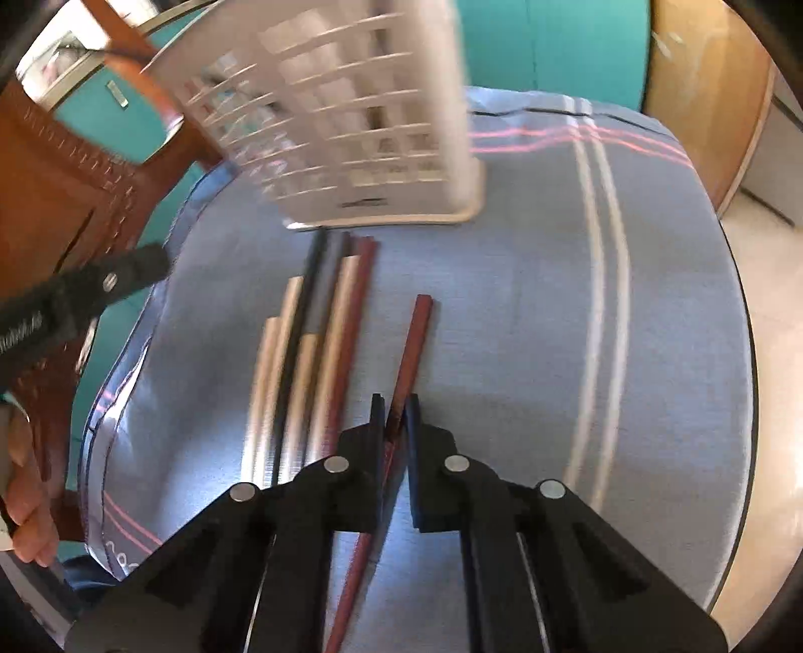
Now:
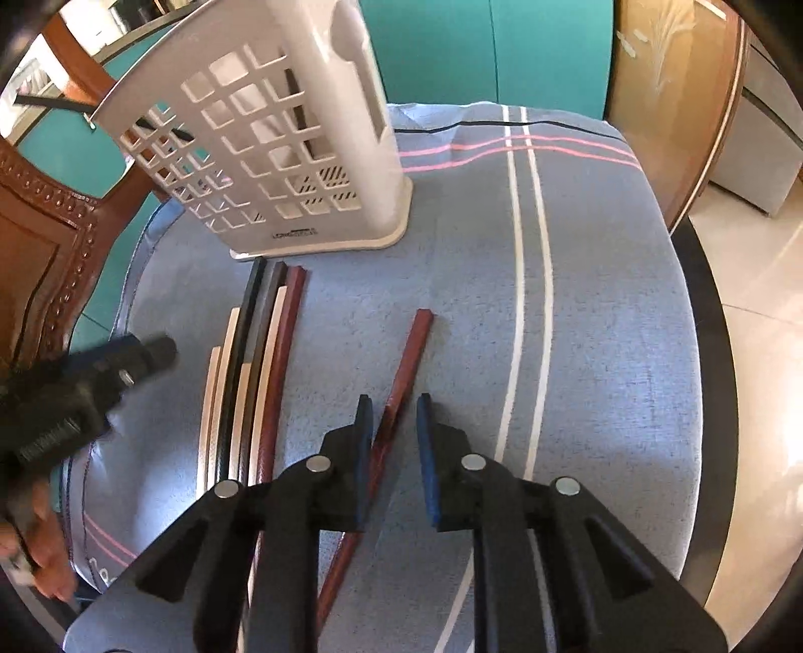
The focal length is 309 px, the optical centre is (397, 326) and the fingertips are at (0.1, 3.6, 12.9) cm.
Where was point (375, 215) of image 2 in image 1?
[458, 189]
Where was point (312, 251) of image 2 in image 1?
[381, 223]
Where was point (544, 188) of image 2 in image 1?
[615, 178]
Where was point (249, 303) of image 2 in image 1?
[308, 273]
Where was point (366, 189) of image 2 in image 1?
[453, 160]
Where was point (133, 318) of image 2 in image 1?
[172, 288]
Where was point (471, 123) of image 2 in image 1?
[535, 110]
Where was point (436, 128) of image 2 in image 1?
[502, 112]
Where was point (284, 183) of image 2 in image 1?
[362, 148]
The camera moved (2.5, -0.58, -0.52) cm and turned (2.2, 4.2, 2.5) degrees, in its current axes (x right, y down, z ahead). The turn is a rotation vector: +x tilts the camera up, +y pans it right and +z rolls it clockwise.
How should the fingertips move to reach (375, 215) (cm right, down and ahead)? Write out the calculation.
Same point in image 1: (458, 189)
Lens distortion: too large to triangulate
Depth ≈ 13.7 cm
Right of the camera ≈ -1.0 cm
Down from the camera ≈ -5.1 cm
From the fingertips = (right, down, depth) - fingertips = (-1.0, -5.1, 13.7) - (0.1, 3.6, 12.9) = (-1.1, -8.7, 0.8) cm
Between the fingers? no
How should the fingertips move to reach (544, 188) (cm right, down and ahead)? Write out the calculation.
Same point in image 1: (615, 178)
Lens distortion: too large to triangulate
Depth ≈ 13.7 cm
Right of the camera ≈ 7.7 cm
Down from the camera ≈ -7.2 cm
From the fingertips = (right, down, depth) - fingertips = (7.7, -7.2, 13.7) - (0.1, 3.6, 12.9) = (7.6, -10.8, 0.8) cm
Between the fingers? no
